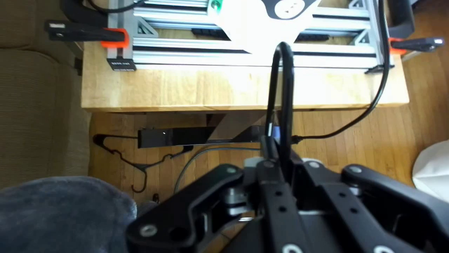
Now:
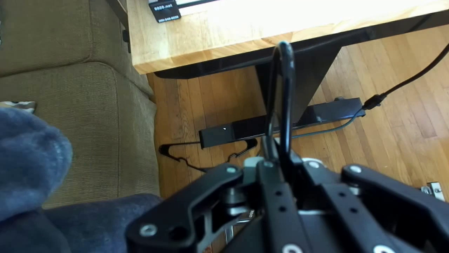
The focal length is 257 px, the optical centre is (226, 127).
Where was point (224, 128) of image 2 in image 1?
[164, 133]
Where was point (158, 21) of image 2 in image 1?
[113, 69]
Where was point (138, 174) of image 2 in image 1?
[67, 171]
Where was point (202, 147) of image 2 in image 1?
[139, 147]
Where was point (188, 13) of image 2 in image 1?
[143, 68]
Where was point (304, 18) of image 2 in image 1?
[241, 96]
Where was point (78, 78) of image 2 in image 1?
[13, 67]
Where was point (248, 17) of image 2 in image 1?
[196, 84]
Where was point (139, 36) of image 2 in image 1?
[92, 79]
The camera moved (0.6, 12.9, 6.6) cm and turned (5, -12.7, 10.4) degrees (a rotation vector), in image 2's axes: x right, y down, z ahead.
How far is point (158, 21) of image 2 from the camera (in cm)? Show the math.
Match in image 1: (113, 69)
Lens distortion: small
With the camera's turn undone = (113, 69) rotated by (-5, 12.7, -10.4) degrees = (171, 110)
Shift in y = 110 - 21 = 89 px
Pixels from centre = 110 - 127 = -17 px
Depth = (focal length * move down - pixels from centre * move ahead) / shift = (257 * 12.9 - (-17) * 6.6) / 89 = (3315.3 - (-112.2)) / 89 = 3427.5 / 89 = 38.5 cm
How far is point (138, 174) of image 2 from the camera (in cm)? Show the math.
Match in image 1: (67, 171)
Lens distortion: small
With the camera's turn undone = (67, 171) rotated by (-5, 12.7, -10.4) degrees = (146, 210)
Shift in y = 210 - 174 = 36 px
Pixels from centre = 210 - 127 = 83 px
Depth = (focal length * move down - pixels from centre * move ahead) / shift = (257 * 12.9 - 83 * 6.6) / 36 = (3315.3 - 547.8) / 36 = 2767.5 / 36 = 76.9 cm
